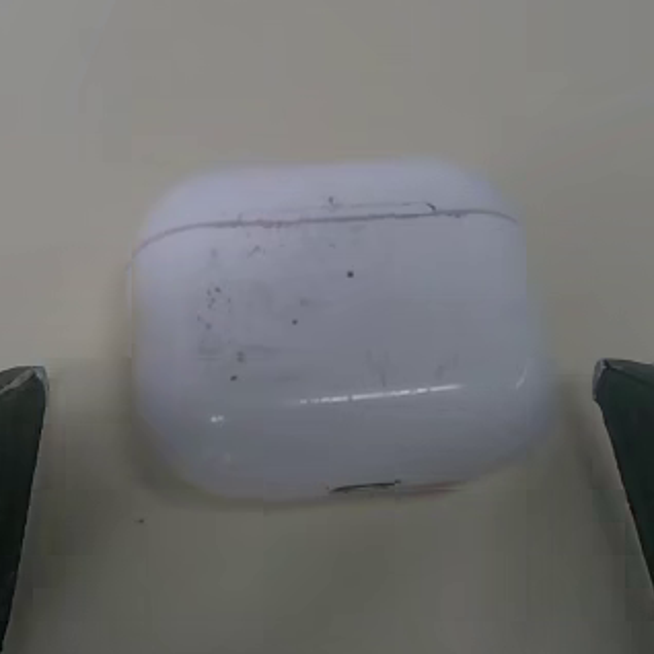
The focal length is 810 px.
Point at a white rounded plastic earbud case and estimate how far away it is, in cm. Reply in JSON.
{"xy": [338, 336], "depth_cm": 9.1}
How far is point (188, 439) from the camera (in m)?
0.091
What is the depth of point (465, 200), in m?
0.101
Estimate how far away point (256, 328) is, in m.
0.091
